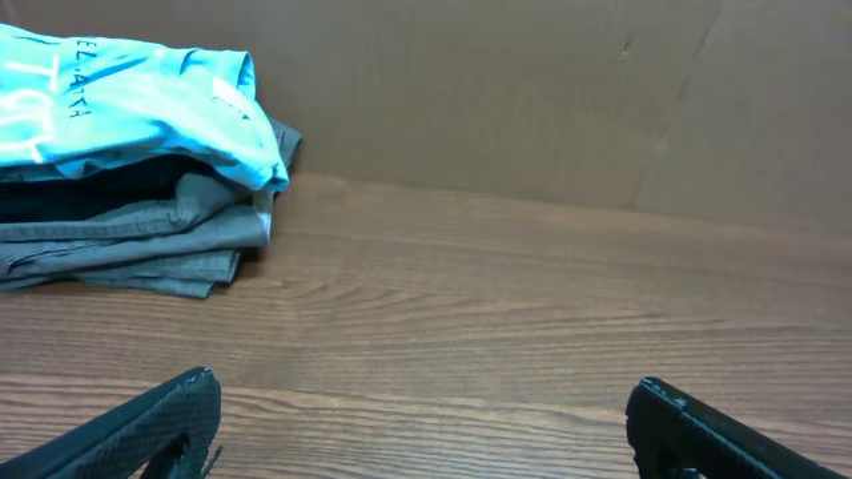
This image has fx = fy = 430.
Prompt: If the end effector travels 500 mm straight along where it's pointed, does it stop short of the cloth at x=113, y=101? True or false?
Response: false

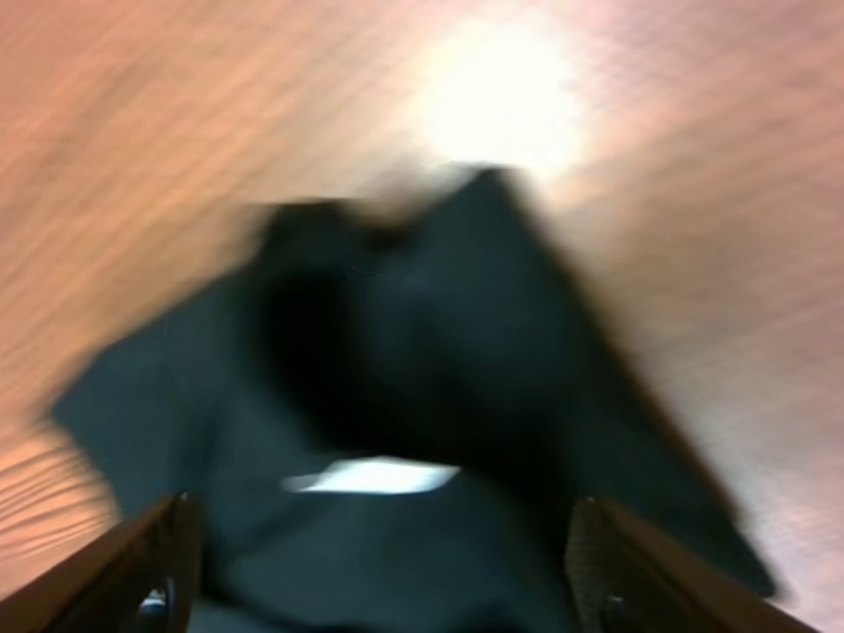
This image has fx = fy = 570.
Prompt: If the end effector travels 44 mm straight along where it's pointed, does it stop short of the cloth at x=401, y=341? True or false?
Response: true

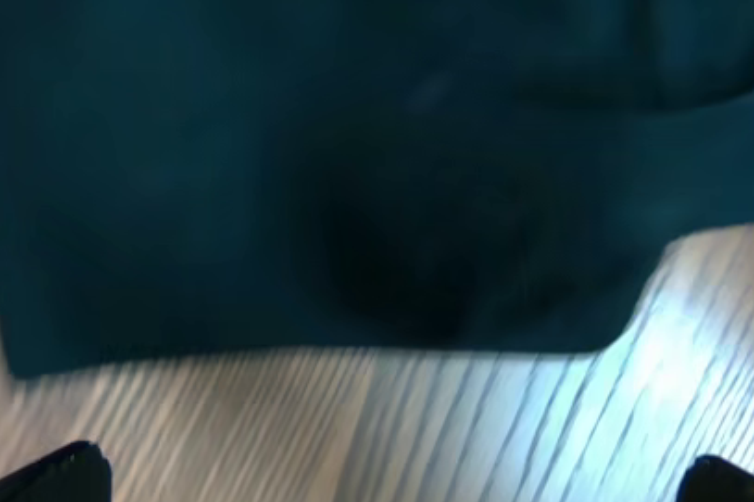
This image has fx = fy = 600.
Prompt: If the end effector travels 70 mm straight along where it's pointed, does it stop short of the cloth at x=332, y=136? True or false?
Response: true

